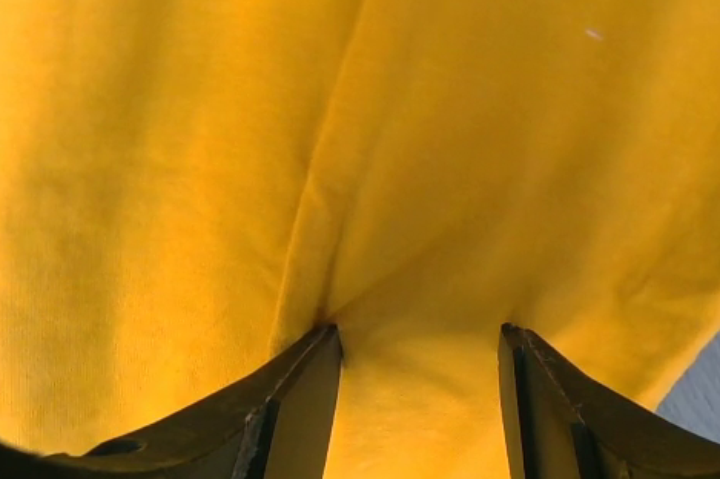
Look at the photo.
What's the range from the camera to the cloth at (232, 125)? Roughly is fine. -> 12 centimetres
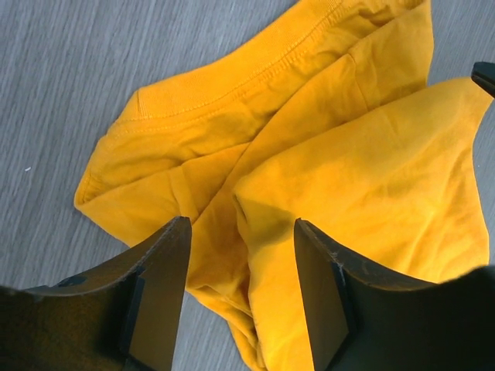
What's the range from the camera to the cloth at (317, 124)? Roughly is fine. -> 20 centimetres
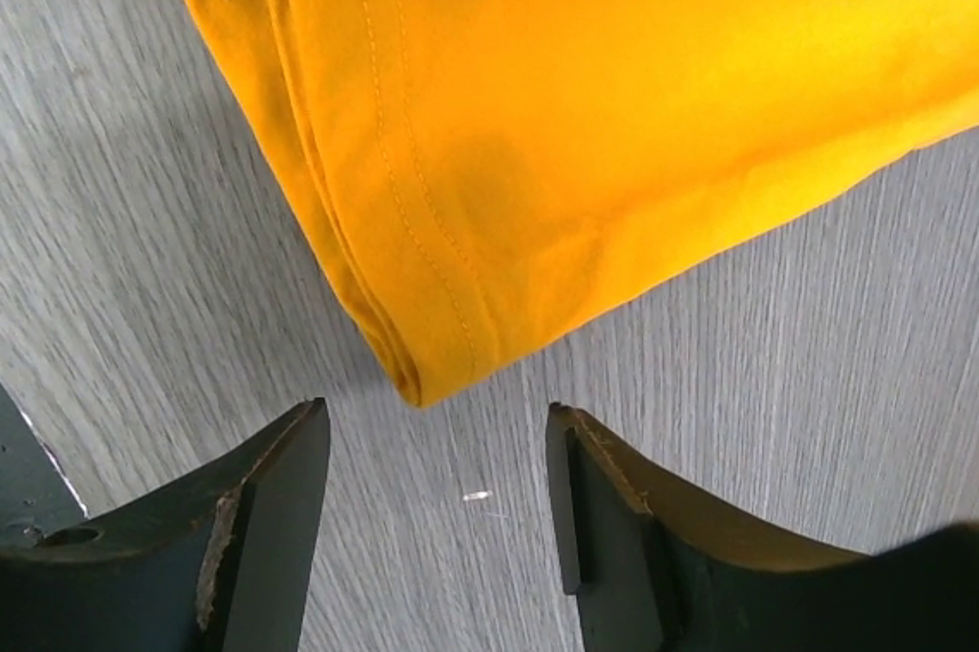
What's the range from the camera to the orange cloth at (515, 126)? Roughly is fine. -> 14 centimetres
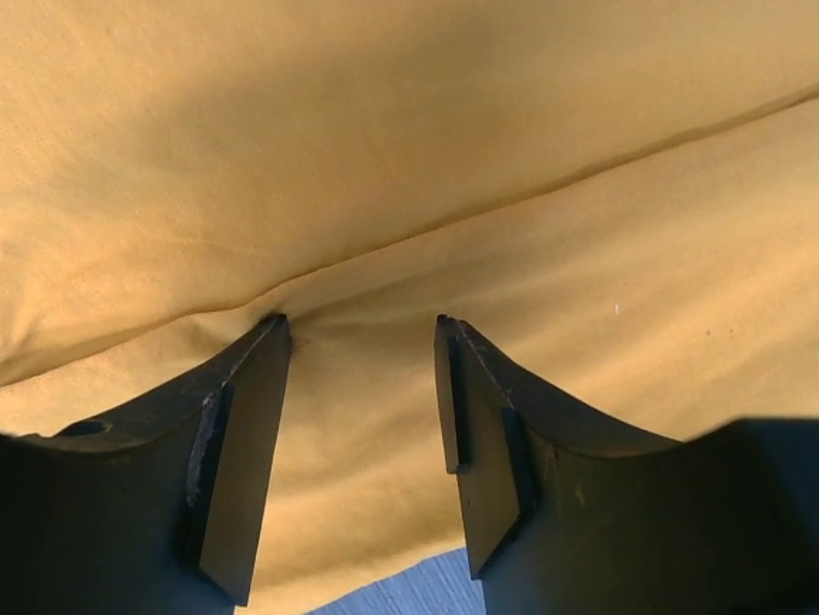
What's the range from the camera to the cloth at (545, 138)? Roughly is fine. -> 14 centimetres
